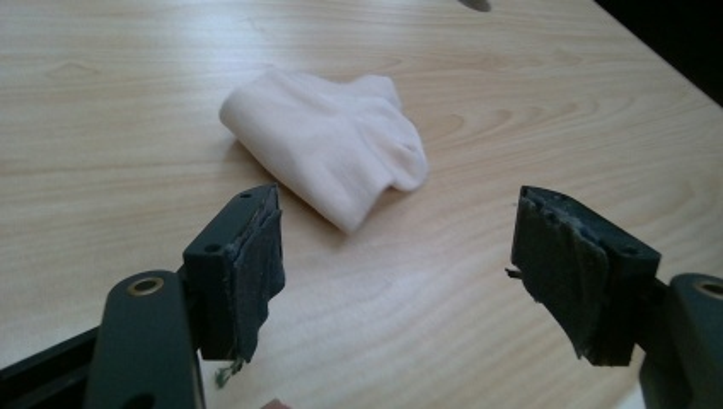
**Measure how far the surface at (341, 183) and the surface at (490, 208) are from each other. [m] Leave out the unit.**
0.098

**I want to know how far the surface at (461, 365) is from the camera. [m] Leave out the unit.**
0.155

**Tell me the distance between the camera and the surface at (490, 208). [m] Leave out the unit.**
0.214

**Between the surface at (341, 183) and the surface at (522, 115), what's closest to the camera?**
surface at (341, 183)

